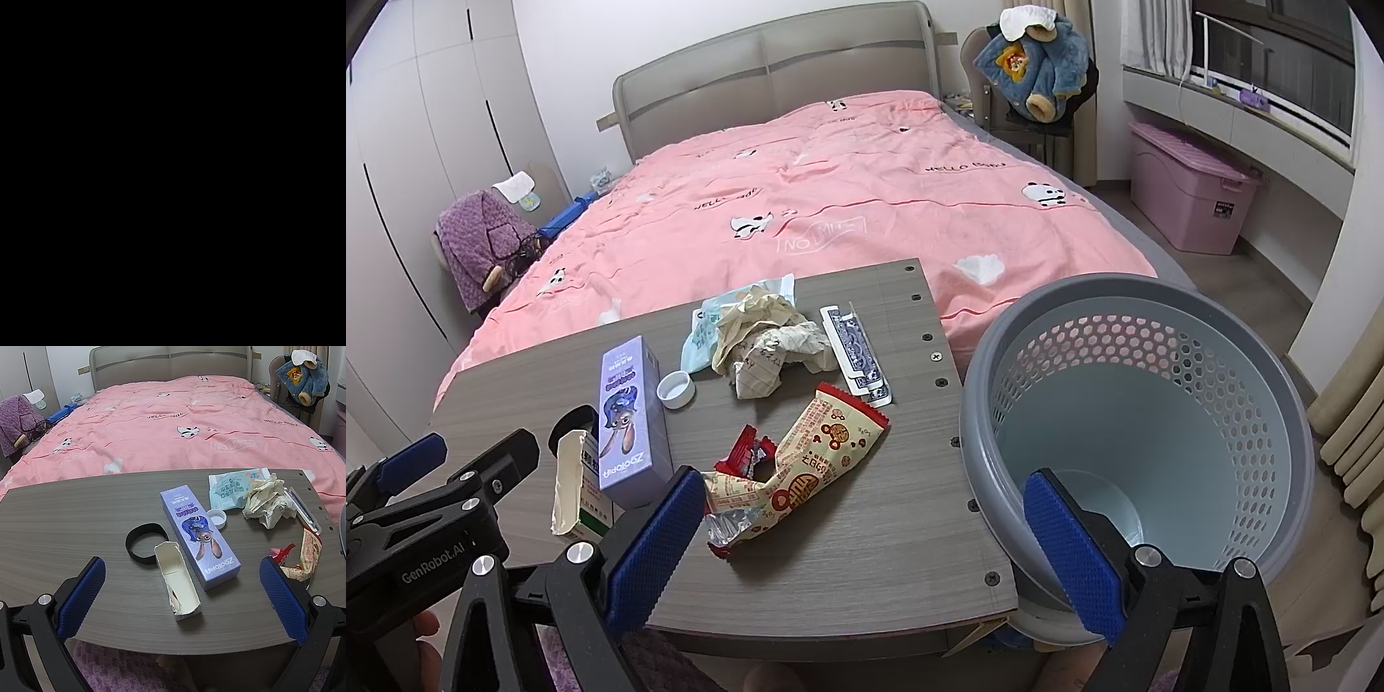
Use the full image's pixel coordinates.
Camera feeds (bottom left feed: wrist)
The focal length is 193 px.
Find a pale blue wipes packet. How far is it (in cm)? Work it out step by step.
Pixel: (228, 487)
Opposite edges: (237, 471), (242, 508)
Size in pixels = sqrt((242 - 237)^2 + (508 - 471)^2) = 37 px
Physical size: about 5.8 cm
Depth = focal length * physical size / size in pixels = 193 * 5.8 / 37 = 30.3 cm
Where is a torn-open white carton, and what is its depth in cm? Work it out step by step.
Pixel: (179, 581)
Opposite edges: (163, 583), (189, 574)
Size in pixels = sqrt((189 - 163)^2 + (583 - 574)^2) = 28 px
Physical size: about 2.7 cm
Depth = focal length * physical size / size in pixels = 193 * 2.7 / 28 = 18.6 cm
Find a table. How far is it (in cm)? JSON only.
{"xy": [56, 534], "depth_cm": 27.6}
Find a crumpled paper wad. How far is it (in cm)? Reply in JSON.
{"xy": [267, 500], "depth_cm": 24.0}
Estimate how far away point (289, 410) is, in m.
1.39
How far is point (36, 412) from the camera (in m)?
1.18
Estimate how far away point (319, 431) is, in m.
1.71
